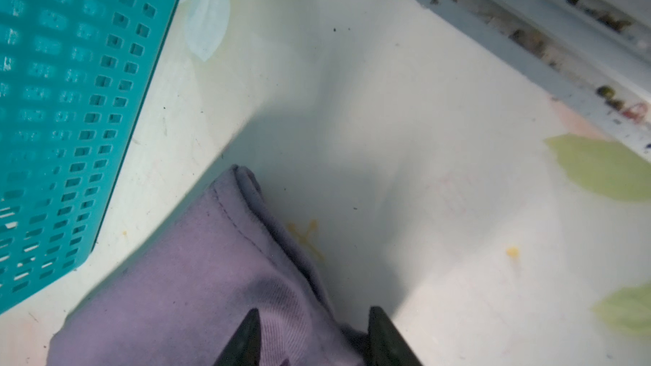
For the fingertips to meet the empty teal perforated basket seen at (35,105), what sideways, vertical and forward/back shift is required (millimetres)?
128 millimeters to the left; 65 millimeters up; 51 millimeters forward
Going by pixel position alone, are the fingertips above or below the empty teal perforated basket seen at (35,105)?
below
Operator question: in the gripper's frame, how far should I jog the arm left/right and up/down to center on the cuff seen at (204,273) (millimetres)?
60 millimeters to the left; 20 millimeters down
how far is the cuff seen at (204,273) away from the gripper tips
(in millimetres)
approx. 73 millimeters
